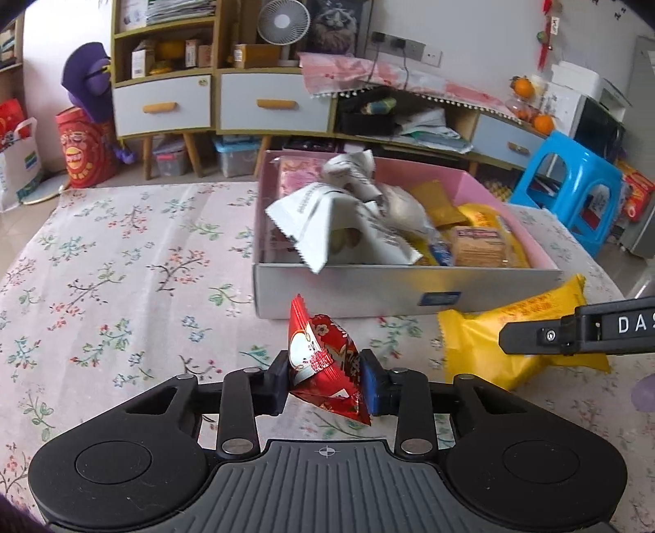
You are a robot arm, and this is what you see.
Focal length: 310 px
| distance from camera to the spot at pixel <378, 76> | 82.1 cm |
| distance from camera to the spot at pixel <339, 485> | 4.8 cm |
| the spot at pixel <221, 115> distance from lens | 84.1 cm |
| lens-to-spot at pixel <177, 65> distance | 78.7 cm |
| the spot at pixel <143, 301> camera depth | 19.6 cm |
